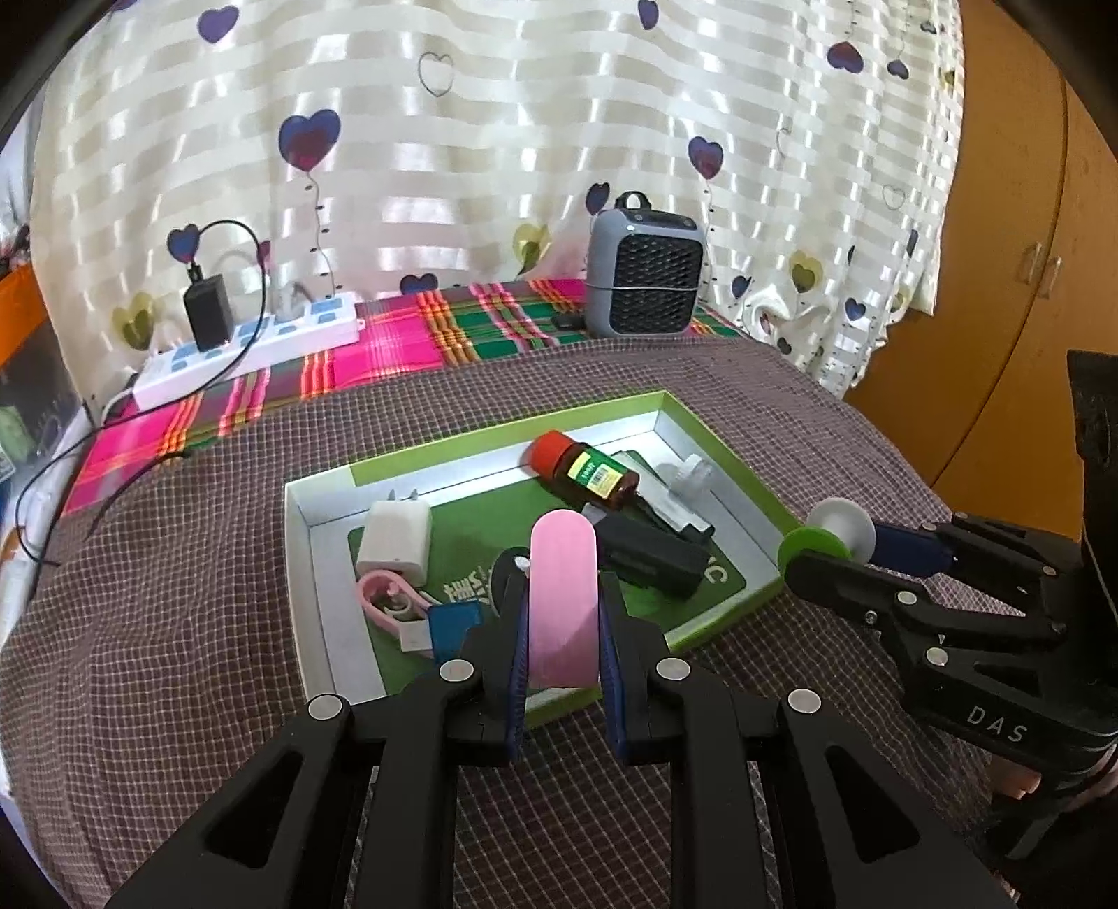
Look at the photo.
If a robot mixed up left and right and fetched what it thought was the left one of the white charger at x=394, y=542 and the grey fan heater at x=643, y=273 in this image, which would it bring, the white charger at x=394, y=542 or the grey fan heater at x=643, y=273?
The grey fan heater.
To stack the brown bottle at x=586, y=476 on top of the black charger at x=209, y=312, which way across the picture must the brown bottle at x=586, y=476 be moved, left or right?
Left.
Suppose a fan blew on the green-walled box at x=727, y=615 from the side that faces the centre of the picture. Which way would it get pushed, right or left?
Right.
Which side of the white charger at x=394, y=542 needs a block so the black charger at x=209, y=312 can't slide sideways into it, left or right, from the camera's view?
Left.
